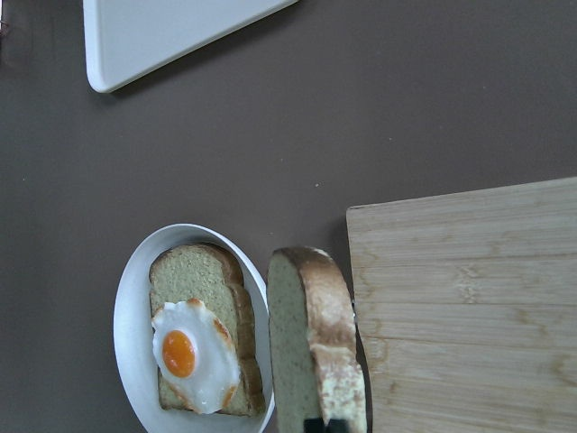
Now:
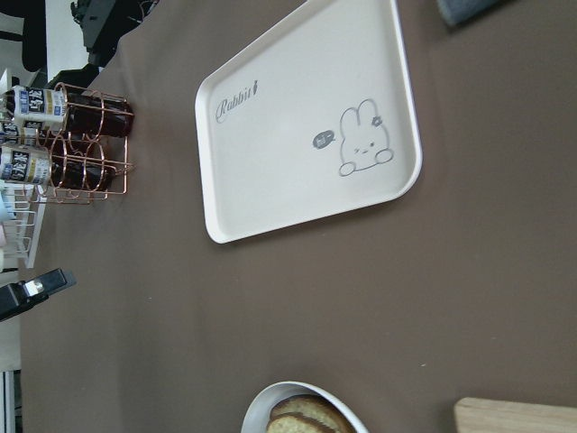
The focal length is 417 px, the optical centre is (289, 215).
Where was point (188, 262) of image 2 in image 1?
[69, 128]
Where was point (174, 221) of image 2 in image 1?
[54, 83]
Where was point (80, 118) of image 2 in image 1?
out of view
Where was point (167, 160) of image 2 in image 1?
[49, 12]
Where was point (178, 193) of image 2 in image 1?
[60, 49]
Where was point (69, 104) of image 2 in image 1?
out of view
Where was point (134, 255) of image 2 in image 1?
[9, 132]
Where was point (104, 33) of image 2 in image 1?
out of view
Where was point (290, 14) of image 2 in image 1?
out of view
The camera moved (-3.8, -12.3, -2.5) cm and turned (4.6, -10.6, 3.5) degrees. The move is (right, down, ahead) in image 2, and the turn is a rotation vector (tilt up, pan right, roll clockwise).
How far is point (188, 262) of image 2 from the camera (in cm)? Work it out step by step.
Match in image 1: (69, 128)
Lens distortion: small
Corrected for the turn = (69, 128) rotated by (-4.6, 10.6, -3.5) degrees = (158, 178)
Disparity in y = 178 - 262 = -84 px
Pixels from centre = 178 - 215 = -37 px
Depth = (focal length * move down - pixels from centre * move ahead) / disparity = (417 * (-12.3) - (-37) * (-2.5)) / (-84) = (-5129.1 - 92.5) / (-84) = -5221.6 / (-84) = 62.2 cm
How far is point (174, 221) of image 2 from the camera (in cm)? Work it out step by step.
Match in image 1: (54, 83)
Lens distortion: small
Corrected for the turn = (54, 83) rotated by (-4.6, 10.6, -3.5) degrees = (145, 139)
Disparity in y = 139 - 221 = -82 px
Pixels from centre = 139 - 215 = -76 px
Depth = (focal length * move down - pixels from centre * move ahead) / disparity = (417 * (-12.3) - (-76) * (-2.5)) / (-82) = (-5129.1 - 190) / (-82) = -5319.1 / (-82) = 64.9 cm
